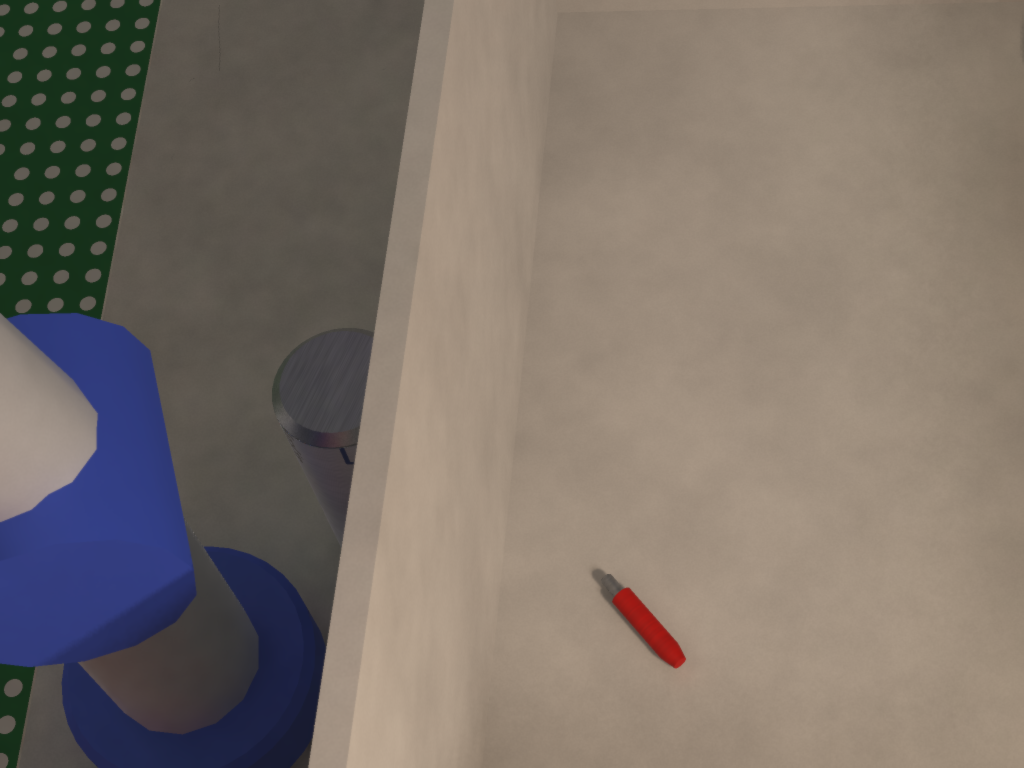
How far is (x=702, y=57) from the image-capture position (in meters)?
0.886

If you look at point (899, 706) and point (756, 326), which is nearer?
point (899, 706)

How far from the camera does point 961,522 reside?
0.737 m

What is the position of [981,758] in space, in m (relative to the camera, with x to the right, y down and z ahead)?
(0.185, 0.148, 0.685)

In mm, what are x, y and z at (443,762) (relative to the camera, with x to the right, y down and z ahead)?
(-25, 137, 628)

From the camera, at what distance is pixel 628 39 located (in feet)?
2.949

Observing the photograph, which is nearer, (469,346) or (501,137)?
(469,346)

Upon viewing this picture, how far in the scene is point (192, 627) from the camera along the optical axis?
0.642 meters

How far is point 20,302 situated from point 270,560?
54.02 inches

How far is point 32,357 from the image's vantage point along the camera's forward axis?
1.728ft

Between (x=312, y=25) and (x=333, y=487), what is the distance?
1.151 feet

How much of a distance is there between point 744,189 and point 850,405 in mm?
130

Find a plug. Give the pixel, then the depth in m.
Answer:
[644,622], 0.722 m

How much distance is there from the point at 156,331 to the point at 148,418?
0.273 meters

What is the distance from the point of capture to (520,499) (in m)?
0.770

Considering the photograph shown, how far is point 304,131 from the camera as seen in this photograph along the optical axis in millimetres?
900

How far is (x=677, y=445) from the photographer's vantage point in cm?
77.4
